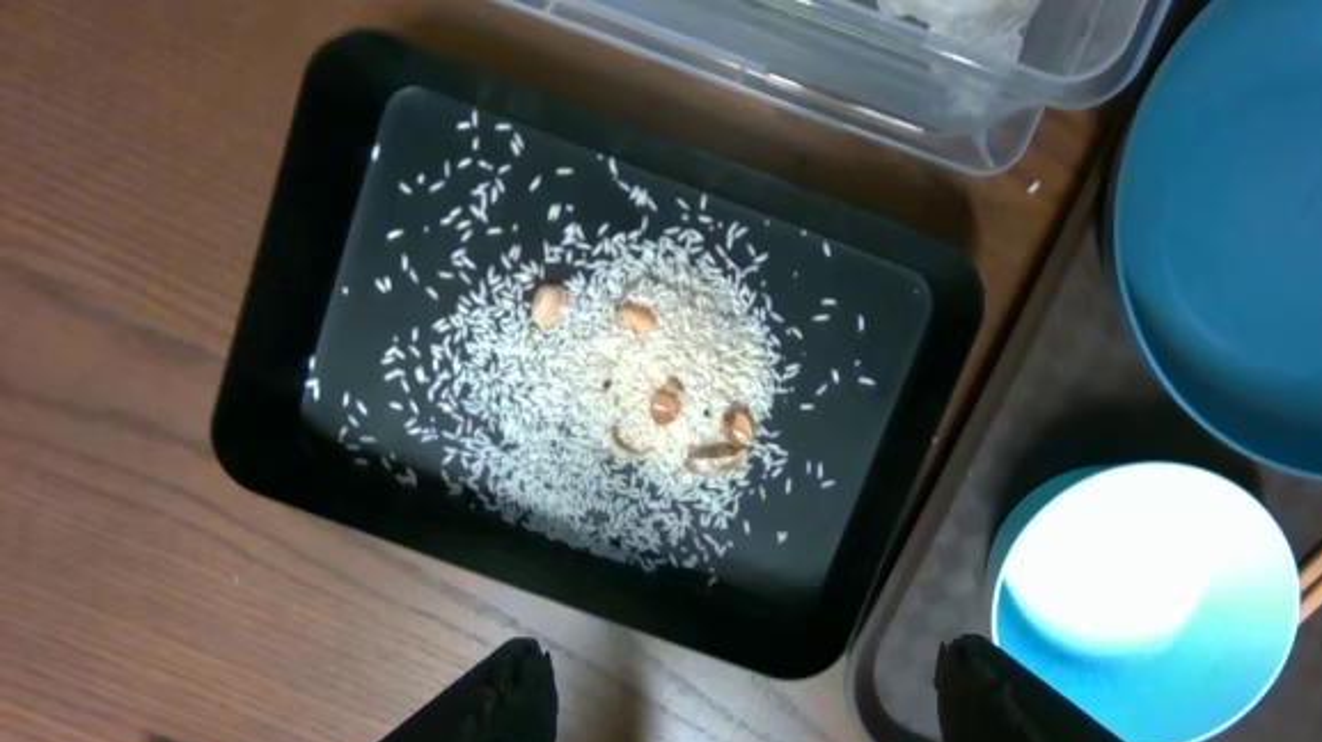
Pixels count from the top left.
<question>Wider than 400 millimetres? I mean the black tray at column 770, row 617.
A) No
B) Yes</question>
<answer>A</answer>
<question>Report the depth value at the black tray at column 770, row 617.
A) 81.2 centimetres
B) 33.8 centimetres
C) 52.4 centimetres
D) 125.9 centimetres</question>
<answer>B</answer>
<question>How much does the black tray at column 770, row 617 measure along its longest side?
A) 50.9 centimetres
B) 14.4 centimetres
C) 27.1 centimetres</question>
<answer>C</answer>
